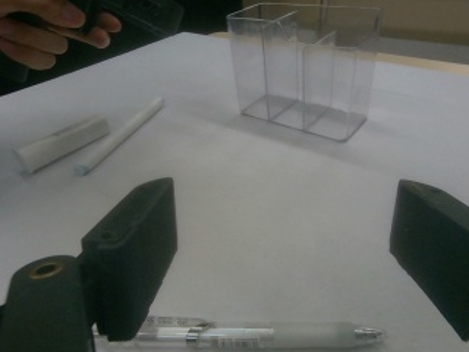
| the eraser @ (68, 140) width across | 24 mm |
| 3D dist the white stick @ (82, 167) to the eraser @ (68, 140) | 49 mm |
| lens-to-white stick @ (82, 167) distance | 291 mm |
| the pen @ (169, 333) camera range | 167 mm |
